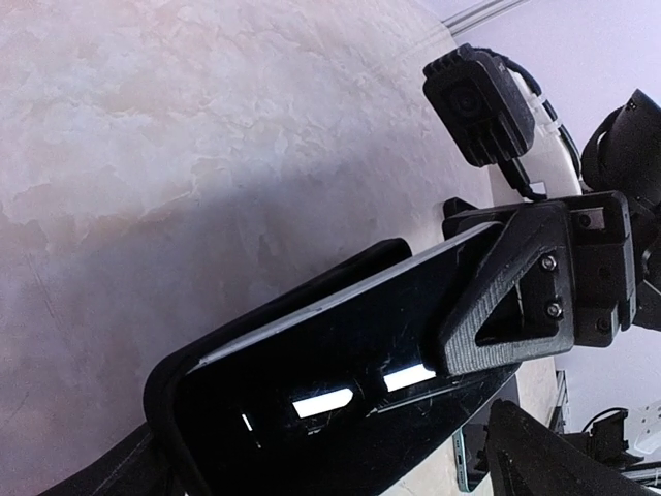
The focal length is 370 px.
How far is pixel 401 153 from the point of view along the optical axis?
0.919ft

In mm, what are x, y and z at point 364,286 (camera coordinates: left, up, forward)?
(-9, -11, 103)

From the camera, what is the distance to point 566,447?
0.062 meters

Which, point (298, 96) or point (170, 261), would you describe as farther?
point (298, 96)

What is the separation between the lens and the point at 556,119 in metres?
0.139

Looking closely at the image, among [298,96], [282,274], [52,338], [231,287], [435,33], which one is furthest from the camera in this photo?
[435,33]

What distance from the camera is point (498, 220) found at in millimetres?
153

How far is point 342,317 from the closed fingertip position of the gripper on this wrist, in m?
0.032

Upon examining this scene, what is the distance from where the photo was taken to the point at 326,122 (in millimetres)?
217

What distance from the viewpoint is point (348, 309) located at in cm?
9.9

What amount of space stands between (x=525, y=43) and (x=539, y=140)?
602 millimetres

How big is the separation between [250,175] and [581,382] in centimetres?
75.8

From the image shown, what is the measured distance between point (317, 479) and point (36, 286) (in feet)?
0.339

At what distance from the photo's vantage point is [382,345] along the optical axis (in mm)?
104

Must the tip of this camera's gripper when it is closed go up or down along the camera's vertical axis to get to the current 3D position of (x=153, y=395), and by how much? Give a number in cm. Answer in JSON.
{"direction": "up", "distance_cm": 1.7}

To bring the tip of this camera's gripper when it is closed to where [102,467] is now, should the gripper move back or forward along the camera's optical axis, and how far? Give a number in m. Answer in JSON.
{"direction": "back", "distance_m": 0.036}

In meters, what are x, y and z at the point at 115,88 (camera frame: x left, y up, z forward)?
(0.088, 0.065, 0.121)

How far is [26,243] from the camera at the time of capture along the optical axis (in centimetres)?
8.8

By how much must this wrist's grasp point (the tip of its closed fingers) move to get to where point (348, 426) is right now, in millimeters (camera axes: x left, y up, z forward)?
(-4, 1, 1)

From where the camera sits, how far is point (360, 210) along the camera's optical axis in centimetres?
22.1

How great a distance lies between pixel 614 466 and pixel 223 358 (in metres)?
0.558

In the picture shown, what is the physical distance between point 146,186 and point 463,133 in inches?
5.33

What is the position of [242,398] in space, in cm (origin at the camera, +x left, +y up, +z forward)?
(2.1, -3.5, 8.0)

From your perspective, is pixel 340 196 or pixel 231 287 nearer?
pixel 231 287

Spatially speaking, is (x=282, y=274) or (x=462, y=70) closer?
(x=462, y=70)

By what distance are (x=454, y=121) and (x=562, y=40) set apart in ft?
2.019

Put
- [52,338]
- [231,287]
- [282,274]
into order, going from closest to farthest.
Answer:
[52,338]
[231,287]
[282,274]
